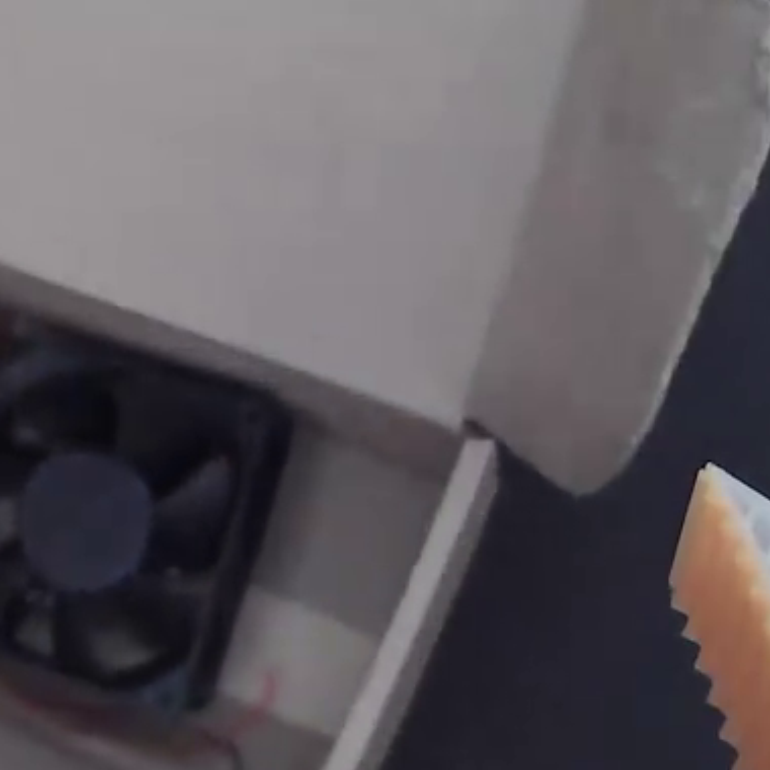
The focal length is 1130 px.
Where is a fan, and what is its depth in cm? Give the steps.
Pixel: (106, 531)
Endpoints: (56, 673), (152, 361)
Span in the image = √((152 − 56)² + (673 − 361)²) = 326 px
Real span ≈ 9.8 cm
Depth = focal length × real span / span in the image = 1130 × 9.8 / 326 = 34.0 cm
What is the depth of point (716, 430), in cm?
31.5
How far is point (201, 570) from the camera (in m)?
0.312
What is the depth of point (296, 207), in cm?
24.9
